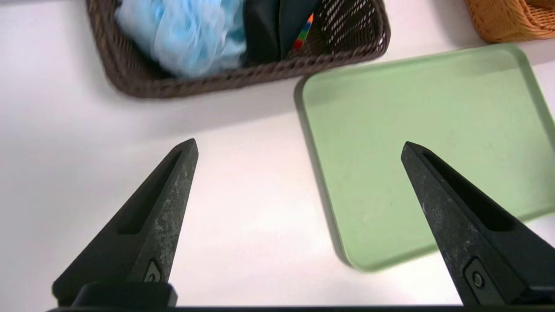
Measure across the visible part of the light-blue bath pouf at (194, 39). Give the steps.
Physical span ≈ 11.7 cm
Edge pixels: (131, 39), (246, 39)
Apparent span = 246 - 131 = 115 px
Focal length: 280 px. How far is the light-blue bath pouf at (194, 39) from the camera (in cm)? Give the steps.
Distance from the camera = focal length · physical span / apparent span = 280 · 11.7 / 115 = 28.5 cm
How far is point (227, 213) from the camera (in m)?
0.343
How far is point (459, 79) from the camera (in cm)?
42.7
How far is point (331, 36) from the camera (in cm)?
38.2
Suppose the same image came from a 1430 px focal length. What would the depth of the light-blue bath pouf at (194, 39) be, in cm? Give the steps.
Distance from the camera = focal length · physical span / apparent span = 1430 · 11.7 / 115 = 145.5 cm
